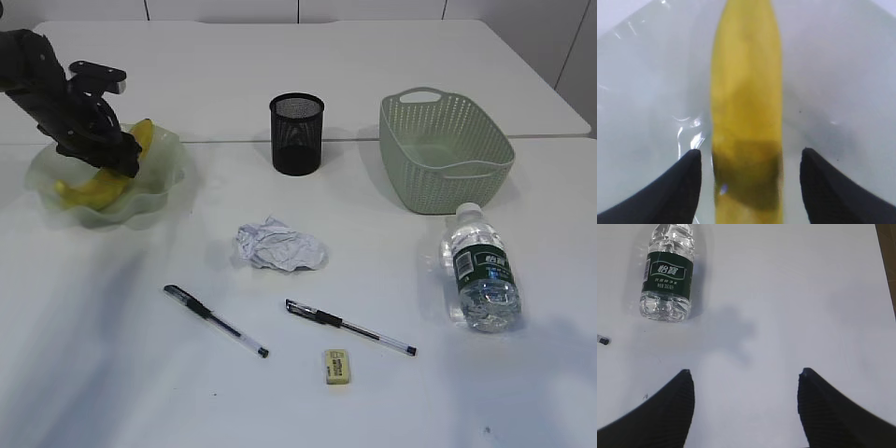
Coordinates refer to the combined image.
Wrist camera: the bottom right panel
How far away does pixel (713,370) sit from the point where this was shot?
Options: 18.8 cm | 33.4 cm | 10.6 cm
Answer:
33.4 cm
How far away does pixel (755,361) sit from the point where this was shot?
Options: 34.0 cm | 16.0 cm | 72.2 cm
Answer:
34.0 cm
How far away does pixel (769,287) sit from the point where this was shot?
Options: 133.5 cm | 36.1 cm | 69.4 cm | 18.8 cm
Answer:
36.1 cm
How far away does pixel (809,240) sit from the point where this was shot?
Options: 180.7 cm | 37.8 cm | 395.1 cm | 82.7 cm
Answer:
37.8 cm
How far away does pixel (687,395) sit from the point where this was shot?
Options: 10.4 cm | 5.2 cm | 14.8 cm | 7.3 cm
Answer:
10.4 cm
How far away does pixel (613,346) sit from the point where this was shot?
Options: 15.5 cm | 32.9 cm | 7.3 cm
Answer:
32.9 cm
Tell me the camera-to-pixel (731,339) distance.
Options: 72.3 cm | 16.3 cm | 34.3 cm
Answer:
34.3 cm
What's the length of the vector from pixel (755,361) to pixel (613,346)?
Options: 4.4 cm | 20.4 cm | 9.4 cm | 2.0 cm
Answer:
20.4 cm
